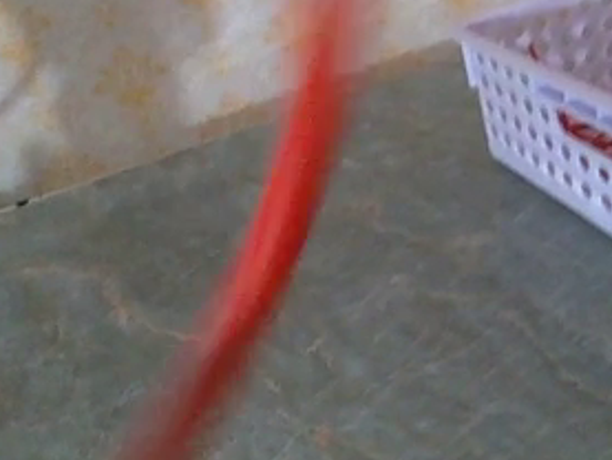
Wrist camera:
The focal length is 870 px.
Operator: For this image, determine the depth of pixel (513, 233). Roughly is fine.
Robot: Approx. 43 cm.
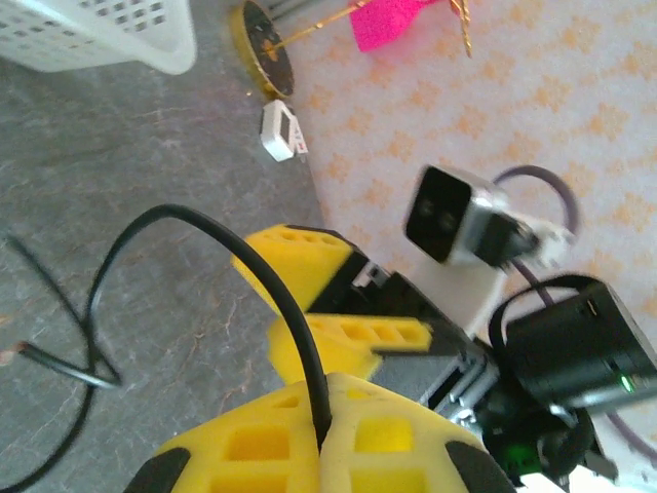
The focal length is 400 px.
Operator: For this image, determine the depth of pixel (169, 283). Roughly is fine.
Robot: Approx. 35 cm.
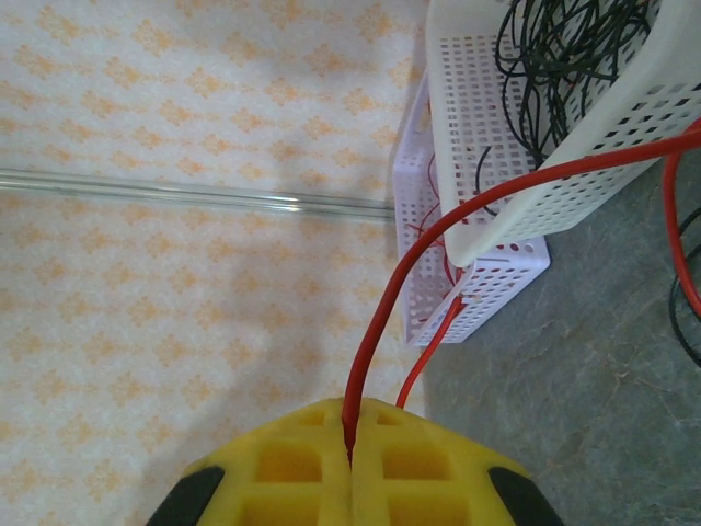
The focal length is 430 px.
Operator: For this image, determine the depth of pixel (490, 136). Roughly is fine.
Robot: Approx. 43 cm.
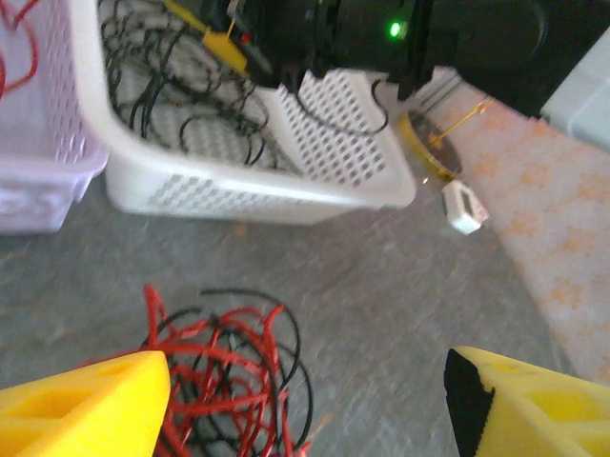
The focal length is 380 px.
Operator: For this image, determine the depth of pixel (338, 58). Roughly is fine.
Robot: Approx. 25 cm.
